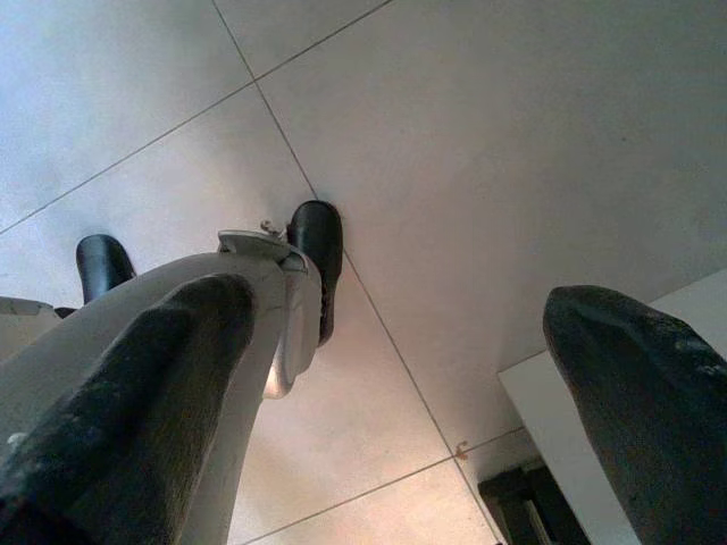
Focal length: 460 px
range to the tiled floor located at column 476, row 136: 572 millimetres.
the spot at pixel column 30, row 31 camera distance: 577 millimetres.
closer to viewer the spot at pixel column 199, row 442 vs the spot at pixel column 409, row 252: The spot at pixel column 199, row 442.
the spot at pixel column 490, row 458 / the tiled floor located at column 476, row 136 distance: 445 millimetres.
the spot at pixel column 30, row 31 / the spot at pixel column 409, row 252 distance: 558 millimetres.
the spot at pixel column 475, row 292 camera depth: 608 millimetres.
